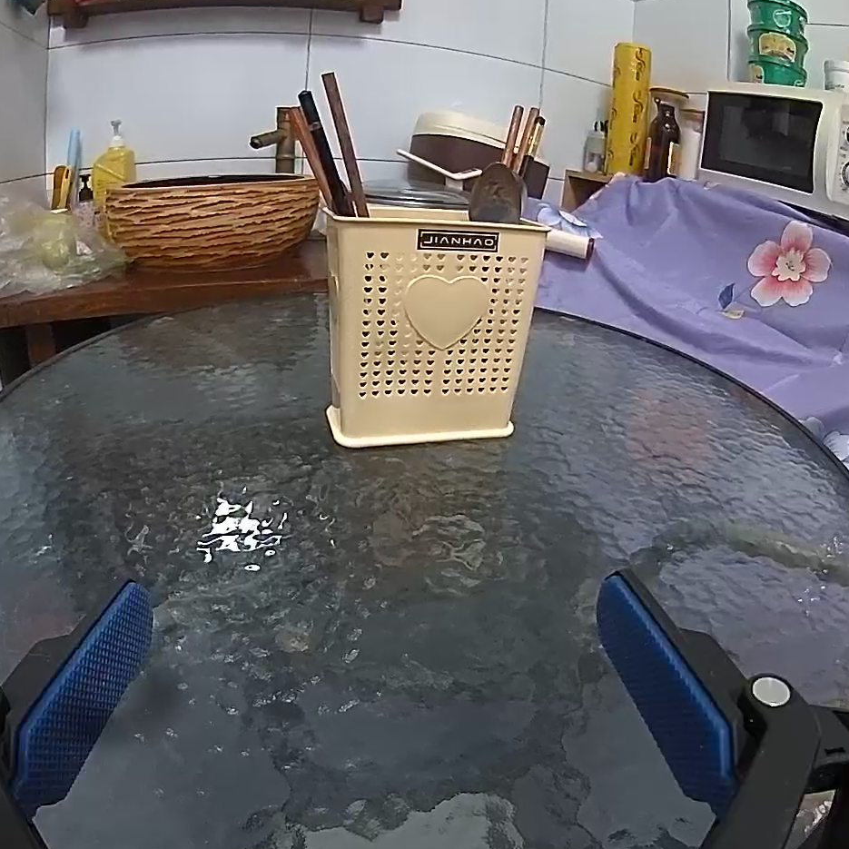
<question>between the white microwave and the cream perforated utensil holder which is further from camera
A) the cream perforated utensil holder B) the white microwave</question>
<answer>B</answer>
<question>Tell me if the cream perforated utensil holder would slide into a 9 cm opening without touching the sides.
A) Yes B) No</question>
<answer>B</answer>
